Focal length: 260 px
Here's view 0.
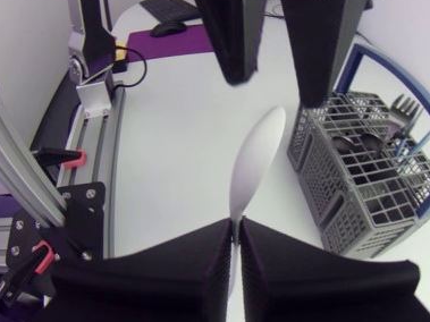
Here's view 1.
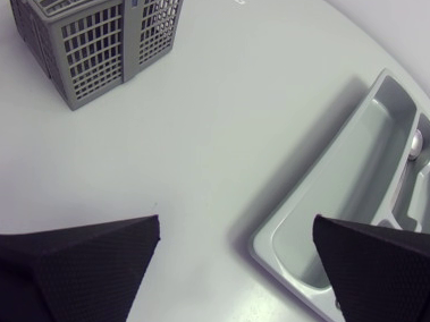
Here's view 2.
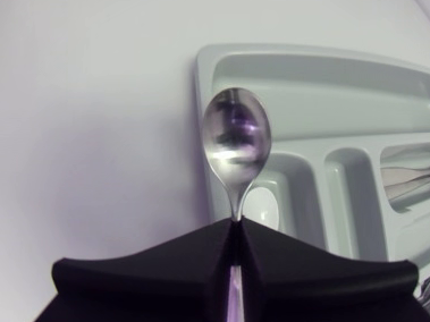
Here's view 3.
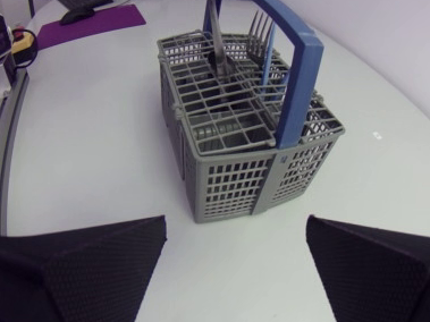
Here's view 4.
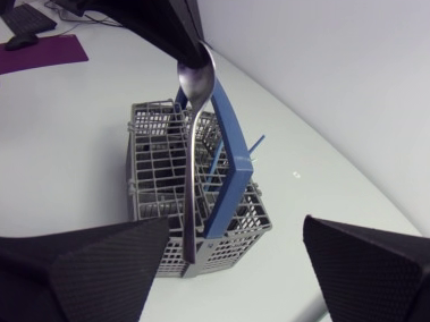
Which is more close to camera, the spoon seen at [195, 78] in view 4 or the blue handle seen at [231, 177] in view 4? the spoon
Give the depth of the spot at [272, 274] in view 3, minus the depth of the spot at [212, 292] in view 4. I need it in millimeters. -69 millimeters
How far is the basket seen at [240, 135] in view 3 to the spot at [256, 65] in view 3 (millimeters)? 125 millimeters
